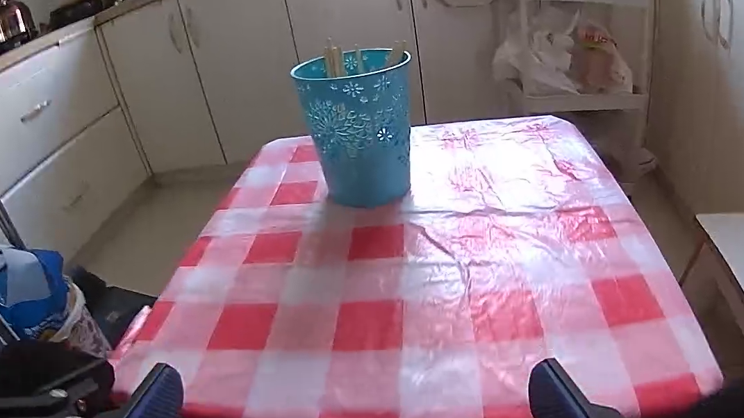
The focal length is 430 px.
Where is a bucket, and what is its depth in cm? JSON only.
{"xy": [360, 130], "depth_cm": 42.7}
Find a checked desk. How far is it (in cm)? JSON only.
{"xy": [423, 311], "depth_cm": 34.9}
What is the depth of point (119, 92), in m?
1.40
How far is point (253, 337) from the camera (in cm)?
35.1
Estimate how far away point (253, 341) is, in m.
0.35
